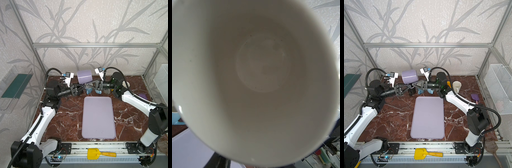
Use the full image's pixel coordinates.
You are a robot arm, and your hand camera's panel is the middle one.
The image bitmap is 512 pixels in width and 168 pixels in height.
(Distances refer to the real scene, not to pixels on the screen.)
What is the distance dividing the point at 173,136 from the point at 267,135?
426 mm

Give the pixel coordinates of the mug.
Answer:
[261, 65]

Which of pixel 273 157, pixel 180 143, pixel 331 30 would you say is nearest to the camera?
pixel 273 157

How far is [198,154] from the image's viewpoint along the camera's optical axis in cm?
34.0

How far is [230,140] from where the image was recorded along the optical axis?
0.064 metres

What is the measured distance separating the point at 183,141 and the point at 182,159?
2.20 inches

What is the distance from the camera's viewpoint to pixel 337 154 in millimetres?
1161

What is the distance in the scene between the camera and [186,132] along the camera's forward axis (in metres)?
0.359

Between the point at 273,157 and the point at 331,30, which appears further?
the point at 331,30

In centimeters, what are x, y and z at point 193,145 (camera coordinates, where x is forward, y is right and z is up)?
(34.8, -24.1, -22.3)

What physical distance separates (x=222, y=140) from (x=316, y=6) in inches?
34.90

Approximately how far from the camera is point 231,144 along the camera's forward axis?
2.44 inches

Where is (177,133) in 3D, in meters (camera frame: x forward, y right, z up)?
(0.340, -0.301, -0.176)

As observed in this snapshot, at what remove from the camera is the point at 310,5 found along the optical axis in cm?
65.8

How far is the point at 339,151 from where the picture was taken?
1.176 meters

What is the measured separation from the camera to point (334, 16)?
0.632 m

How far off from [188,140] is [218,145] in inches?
16.14

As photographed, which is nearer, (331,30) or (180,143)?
(180,143)
